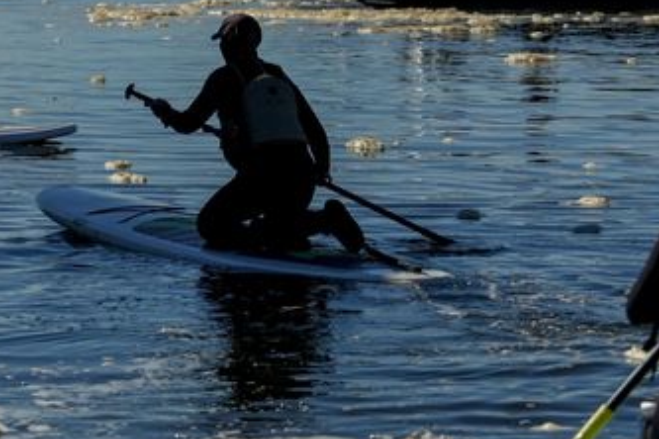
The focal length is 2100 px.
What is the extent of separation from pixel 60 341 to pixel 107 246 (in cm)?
355

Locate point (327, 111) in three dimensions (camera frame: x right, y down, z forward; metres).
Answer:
(-0.02, -1.43, 27.93)

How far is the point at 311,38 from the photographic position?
40.8 metres

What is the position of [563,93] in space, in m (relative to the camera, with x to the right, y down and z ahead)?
(3.29, -1.77, 29.64)

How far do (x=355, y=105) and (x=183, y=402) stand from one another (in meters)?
16.8

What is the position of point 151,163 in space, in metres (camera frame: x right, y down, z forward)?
(-1.95, -0.61, 23.11)

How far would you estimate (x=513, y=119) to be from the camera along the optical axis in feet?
86.9

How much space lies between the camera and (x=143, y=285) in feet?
51.4

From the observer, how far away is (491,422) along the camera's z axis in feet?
37.8

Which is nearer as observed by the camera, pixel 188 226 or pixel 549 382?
pixel 549 382

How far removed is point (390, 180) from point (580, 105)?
744 centimetres

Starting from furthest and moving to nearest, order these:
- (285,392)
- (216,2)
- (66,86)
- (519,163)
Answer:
1. (216,2)
2. (66,86)
3. (519,163)
4. (285,392)

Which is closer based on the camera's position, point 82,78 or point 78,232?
point 78,232

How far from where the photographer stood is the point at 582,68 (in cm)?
3368

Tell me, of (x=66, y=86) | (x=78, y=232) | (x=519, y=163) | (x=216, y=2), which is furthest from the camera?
(x=216, y=2)

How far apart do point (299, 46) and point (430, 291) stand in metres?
24.1

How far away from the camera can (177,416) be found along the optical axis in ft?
38.5

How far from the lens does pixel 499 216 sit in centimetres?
1872

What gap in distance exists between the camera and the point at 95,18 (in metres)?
45.6

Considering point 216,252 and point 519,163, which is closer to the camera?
point 216,252

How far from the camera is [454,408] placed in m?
11.8

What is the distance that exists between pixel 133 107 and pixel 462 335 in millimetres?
15342

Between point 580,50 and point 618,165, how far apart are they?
15.3 meters
